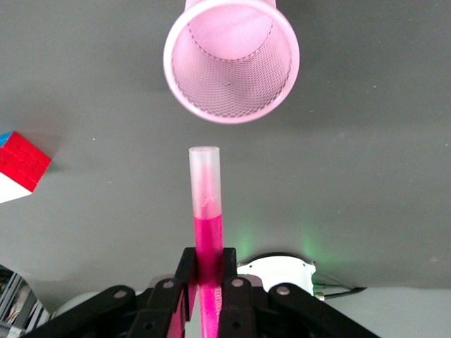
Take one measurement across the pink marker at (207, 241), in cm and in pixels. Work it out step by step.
Actual span ≈ 1.4 cm
Opposite edges: (195, 242), (222, 241)
Span in the image = √((222 - 195)² + (242 - 241)²) = 27 px
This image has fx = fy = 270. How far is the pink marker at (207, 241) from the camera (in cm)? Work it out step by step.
Depth = focal length × actual span / span in the image = 270 × 1.4 / 27 = 14.0 cm
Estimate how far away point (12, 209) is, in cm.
48.3
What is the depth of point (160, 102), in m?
0.32
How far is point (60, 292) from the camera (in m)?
0.83
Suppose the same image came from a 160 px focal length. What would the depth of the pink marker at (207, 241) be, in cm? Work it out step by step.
Depth = focal length × actual span / span in the image = 160 × 1.4 / 27 = 8.3 cm
